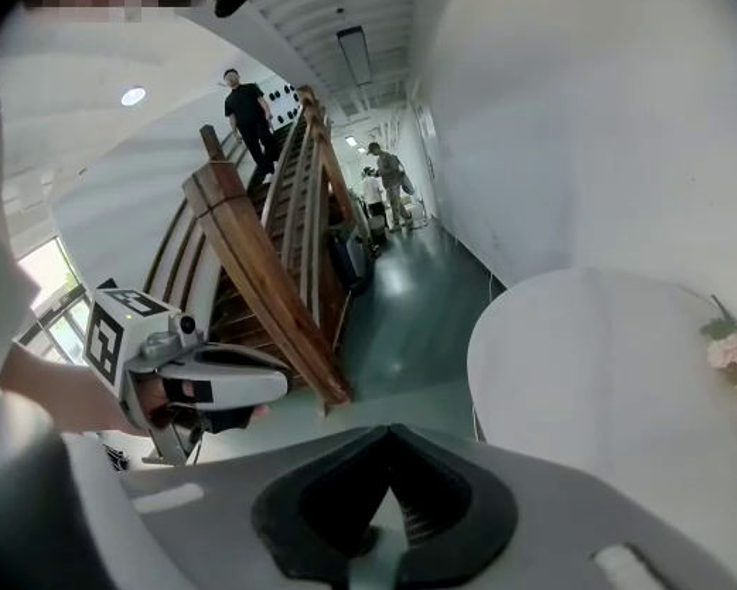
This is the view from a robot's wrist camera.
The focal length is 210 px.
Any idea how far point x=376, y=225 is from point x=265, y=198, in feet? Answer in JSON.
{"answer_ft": 6.0}
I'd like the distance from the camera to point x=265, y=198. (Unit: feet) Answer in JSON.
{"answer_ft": 7.9}
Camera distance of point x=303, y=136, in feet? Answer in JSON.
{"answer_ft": 6.0}
